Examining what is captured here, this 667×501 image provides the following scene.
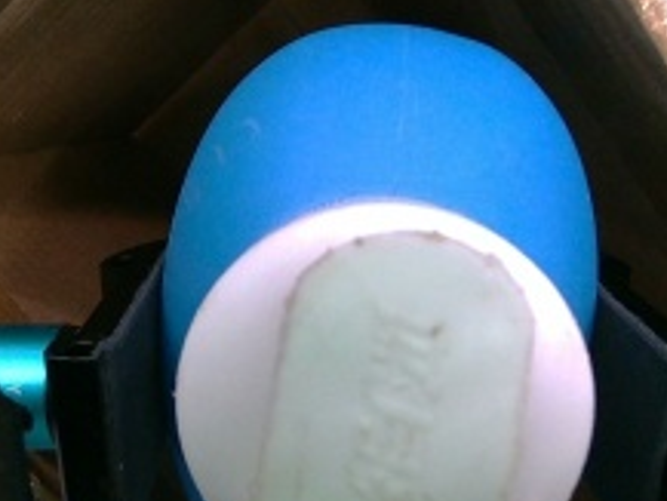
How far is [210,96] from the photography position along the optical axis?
8.90 inches

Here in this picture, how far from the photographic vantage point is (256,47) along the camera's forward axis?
222 mm

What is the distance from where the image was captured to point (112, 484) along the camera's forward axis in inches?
2.98

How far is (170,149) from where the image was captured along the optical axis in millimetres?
230
